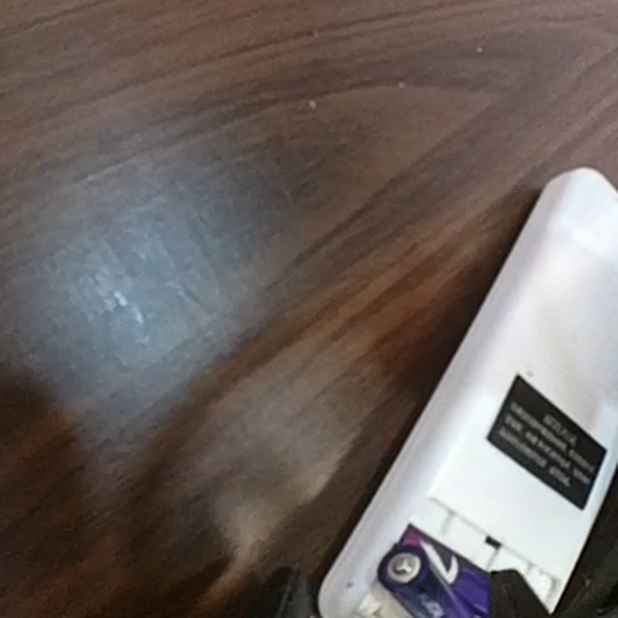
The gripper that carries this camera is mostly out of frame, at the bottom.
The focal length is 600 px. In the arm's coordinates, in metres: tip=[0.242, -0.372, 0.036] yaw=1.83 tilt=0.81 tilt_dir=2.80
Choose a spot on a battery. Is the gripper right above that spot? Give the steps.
Battery: at (408, 577)
Where the gripper would land: (351, 574)
Error right in the picture ≈ 0.011 m
Error up in the picture ≈ -0.001 m
Picture right, in the arm's axes = (cos(yaw), sin(yaw)) = (cos(1.83), sin(1.83)) = (-0.256, 0.967)
Picture up, in the arm's axes = (-sin(yaw), cos(yaw)) = (-0.967, -0.256)
Move = error right × picture right + error up × picture up = 0.011 × (-0.256, 0.967) + (-0.001) × (-0.967, -0.256) = (-0.002, 0.011) m
Target = tip + move = (0.242, -0.372) + (-0.002, 0.011) = (0.240, -0.361) m
Length of the move = √((-0.002)² + 0.011²) = 0.011 m
Lined up (within 0.02 m)? 0.011 < 0.02, so yes
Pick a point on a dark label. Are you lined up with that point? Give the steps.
Dark label: at (536, 435)
Where the gripper would land: (351, 574)
Error right in the picture ≈ 0.042 m
Error up in the picture ≈ 0.027 m
Picture right, in the arm's axes = (cos(yaw), sin(yaw)) = (cos(1.83), sin(1.83)) = (-0.256, 0.967)
Picture up, in the arm's axes = (-sin(yaw), cos(yaw)) = (-0.967, -0.256)
Move = error right × picture right + error up × picture up = 0.042 × (-0.256, 0.967) + 0.027 × (-0.967, -0.256) = (-0.037, 0.034) m
Target = tip + move = (0.242, -0.372) + (-0.037, 0.034) = (0.205, -0.338) m
Length of the move = √((-0.037)² + 0.034²) = 0.050 m
Lined up (within 0.02 m)? 0.050 ≥ 0.02, so no
